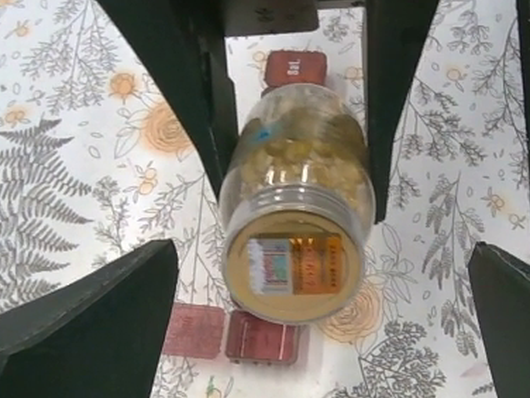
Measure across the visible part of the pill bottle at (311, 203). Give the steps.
True span ≈ 4.9 cm
Opposite edges: (219, 203), (374, 203)
Span in the image = 374 - 219 = 155 px
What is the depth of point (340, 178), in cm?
16.2
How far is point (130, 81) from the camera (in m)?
0.40
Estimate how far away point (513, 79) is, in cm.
36.9
